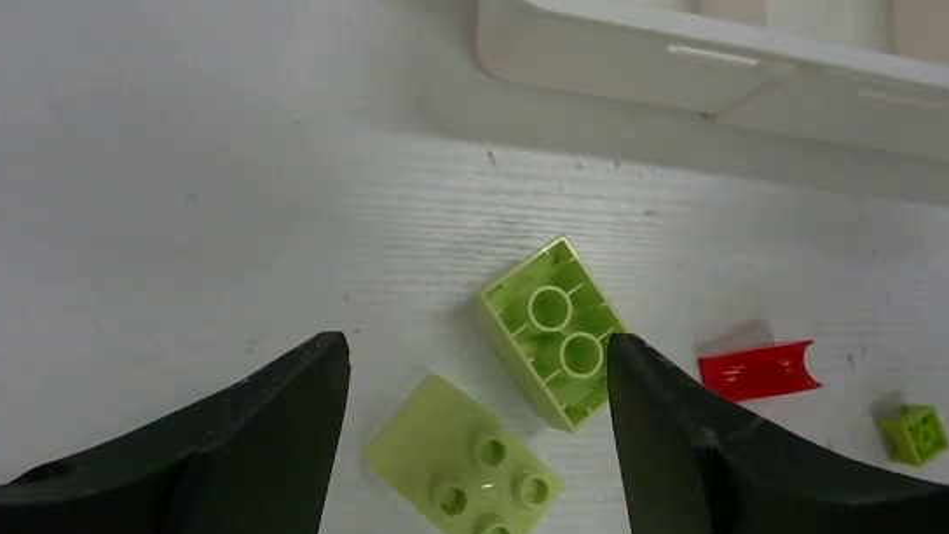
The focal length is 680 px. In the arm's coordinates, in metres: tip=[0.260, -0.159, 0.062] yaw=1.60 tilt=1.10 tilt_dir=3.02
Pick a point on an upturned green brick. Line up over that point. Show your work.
Upturned green brick: pixel (553, 328)
Going straight down, the gripper lands at: (441, 363)
Error right in the image ≈ 0.028 m
Error up in the image ≈ 0.008 m
Image right, in the arm's axes = (cos(yaw), sin(yaw)) = (cos(1.60), sin(1.60)) = (-0.029, 1.000)
Image up, in the arm's axes = (-sin(yaw), cos(yaw)) = (-1.000, -0.029)
Move = error right * image right + error up * image up = 0.028 * (-0.029, 1.000) + 0.008 * (-1.000, -0.029) = (-0.009, 0.028) m
Goal = tip + move = (0.260, -0.159) + (-0.009, 0.028) = (0.251, -0.131) m
Distance to move = sqrt((-0.009)^2 + 0.028^2) = 0.029 m
Already lined up (within 0.02 m)? 0.029 >= 0.02, so no
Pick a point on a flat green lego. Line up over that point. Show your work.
Flat green lego: pixel (464, 468)
Going straight down, the gripper lands at: (441, 363)
Error right in the image ≈ 0.003 m
Error up in the image ≈ -0.029 m
Image right, in the arm's axes = (cos(yaw), sin(yaw)) = (cos(1.60), sin(1.60)) = (-0.029, 1.000)
Image up, in the arm's axes = (-sin(yaw), cos(yaw)) = (-1.000, -0.029)
Move = error right * image right + error up * image up = 0.003 * (-0.029, 1.000) + (-0.029) * (-1.000, -0.029) = (0.029, 0.004) m
Goal = tip + move = (0.260, -0.159) + (0.029, 0.004) = (0.289, -0.155) m
Distance to move = sqrt(0.029^2 + 0.004^2) = 0.029 m
Already lined up (within 0.02 m)? 0.029 >= 0.02, so no
